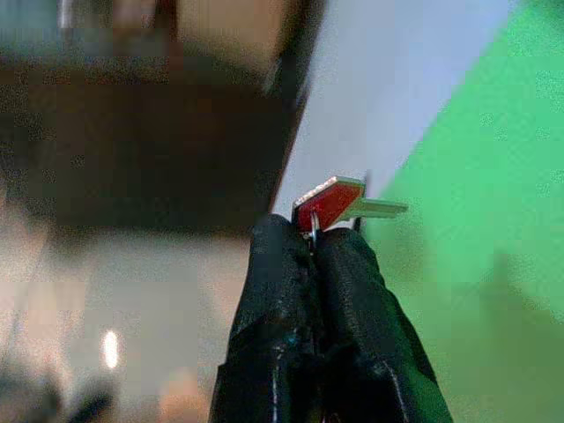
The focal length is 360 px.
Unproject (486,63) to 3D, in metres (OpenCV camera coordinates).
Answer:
(0.107, -0.075, 0.184)

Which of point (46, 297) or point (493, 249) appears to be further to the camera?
point (46, 297)

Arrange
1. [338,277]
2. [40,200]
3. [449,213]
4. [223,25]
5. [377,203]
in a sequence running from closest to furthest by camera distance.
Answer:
[338,277]
[377,203]
[449,213]
[223,25]
[40,200]

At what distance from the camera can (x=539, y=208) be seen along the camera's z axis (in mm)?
146

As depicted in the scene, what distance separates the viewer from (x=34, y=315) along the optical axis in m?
0.793

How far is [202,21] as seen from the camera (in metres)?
0.531

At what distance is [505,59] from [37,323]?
945 millimetres

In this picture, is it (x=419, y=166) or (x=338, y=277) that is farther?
(x=419, y=166)

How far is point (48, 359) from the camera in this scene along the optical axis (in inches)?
29.47

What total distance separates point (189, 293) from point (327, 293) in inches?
32.23

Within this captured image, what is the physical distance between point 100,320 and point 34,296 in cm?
16.3

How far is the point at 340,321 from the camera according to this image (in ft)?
0.207

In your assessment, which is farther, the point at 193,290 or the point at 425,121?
the point at 193,290

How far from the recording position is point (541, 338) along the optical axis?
5.49 inches

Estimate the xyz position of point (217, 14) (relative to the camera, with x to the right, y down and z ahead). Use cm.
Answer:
(-9.0, -28.0, 51.4)

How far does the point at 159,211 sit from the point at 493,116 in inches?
28.60

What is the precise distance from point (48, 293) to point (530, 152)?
94.1 centimetres

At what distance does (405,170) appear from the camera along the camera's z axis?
255 millimetres

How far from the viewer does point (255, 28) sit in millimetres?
508

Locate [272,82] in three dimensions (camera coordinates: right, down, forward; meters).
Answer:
(-0.010, -0.186, 0.526)

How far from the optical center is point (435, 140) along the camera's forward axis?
222 millimetres

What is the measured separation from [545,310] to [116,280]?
34.03 inches

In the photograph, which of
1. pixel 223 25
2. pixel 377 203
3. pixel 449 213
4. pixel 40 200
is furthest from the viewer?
pixel 40 200
